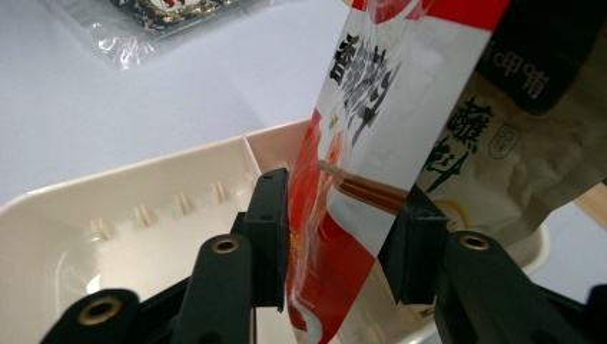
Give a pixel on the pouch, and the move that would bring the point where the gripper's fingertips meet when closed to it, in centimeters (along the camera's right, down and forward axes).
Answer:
[372,144], offset (0.5, -1.2, -5.1)

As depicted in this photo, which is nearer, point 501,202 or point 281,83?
point 501,202

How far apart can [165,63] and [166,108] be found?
2.62 inches

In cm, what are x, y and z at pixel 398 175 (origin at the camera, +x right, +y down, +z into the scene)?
(1.9, 0.1, 6.1)

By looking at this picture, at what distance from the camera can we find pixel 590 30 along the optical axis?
9.4 centimetres

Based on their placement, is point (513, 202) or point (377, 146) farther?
point (513, 202)

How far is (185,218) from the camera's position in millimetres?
213

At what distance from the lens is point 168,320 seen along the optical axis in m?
0.063

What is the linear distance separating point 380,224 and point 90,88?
0.318 meters

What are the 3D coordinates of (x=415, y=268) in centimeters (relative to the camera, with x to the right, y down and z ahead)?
(2.8, 2.4, 7.6)

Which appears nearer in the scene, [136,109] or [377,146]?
[377,146]

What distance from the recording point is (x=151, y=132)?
262 millimetres

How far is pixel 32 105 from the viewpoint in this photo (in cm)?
26.7

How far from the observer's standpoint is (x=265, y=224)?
0.072 m

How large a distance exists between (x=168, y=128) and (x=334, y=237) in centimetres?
23.7

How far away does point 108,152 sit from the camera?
0.804 ft

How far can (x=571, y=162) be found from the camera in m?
0.107

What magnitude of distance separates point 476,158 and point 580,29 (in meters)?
0.060
